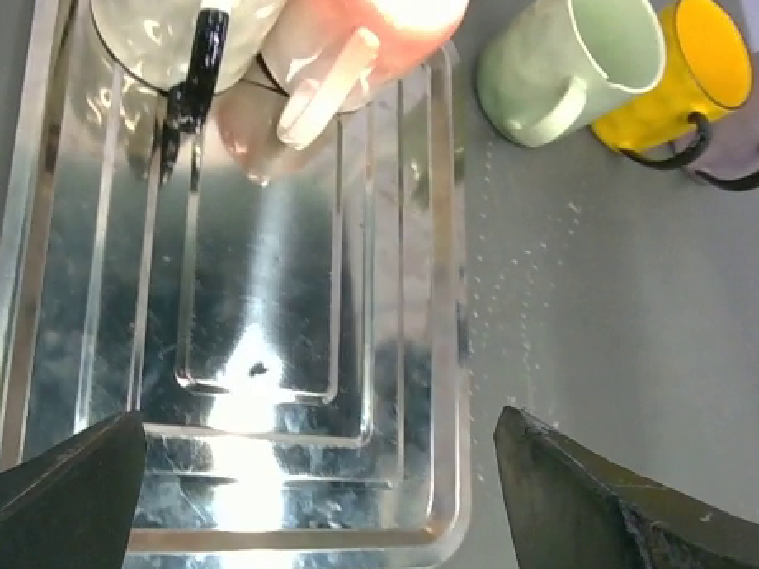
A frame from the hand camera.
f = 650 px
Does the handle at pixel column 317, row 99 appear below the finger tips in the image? No.
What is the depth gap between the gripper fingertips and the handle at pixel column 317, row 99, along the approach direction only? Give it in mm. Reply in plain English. To be level with the handle at pixel column 317, row 99, the gripper must still advance 218 mm.
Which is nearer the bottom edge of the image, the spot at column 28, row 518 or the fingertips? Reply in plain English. The spot at column 28, row 518 is closer to the bottom edge than the fingertips.
